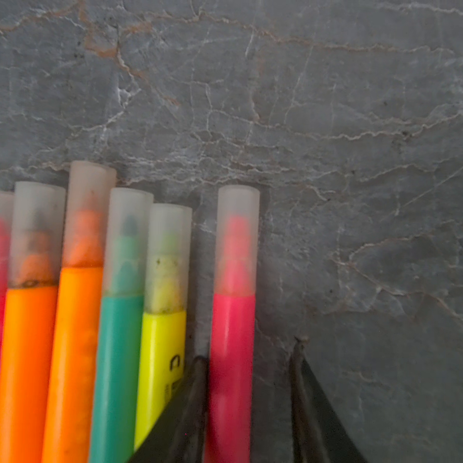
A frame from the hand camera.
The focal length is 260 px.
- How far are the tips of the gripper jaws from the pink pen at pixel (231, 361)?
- 0.5 in.
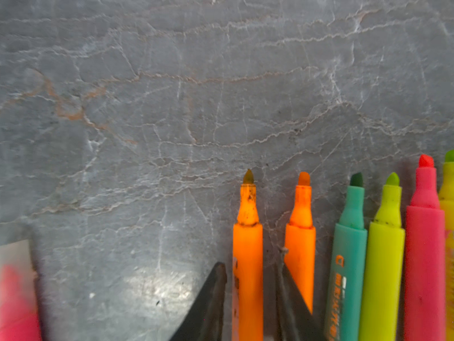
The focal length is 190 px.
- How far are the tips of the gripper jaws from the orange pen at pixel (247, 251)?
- 0.5 in.
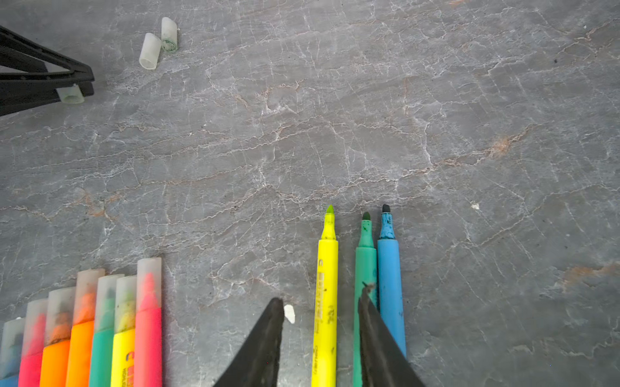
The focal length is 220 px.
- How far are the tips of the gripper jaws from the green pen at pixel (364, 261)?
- 2.7 in.
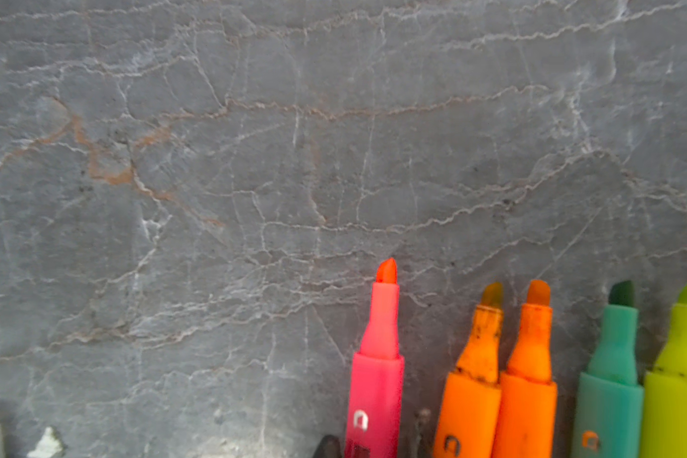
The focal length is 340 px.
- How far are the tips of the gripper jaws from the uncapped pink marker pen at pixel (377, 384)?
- 0.8 in.
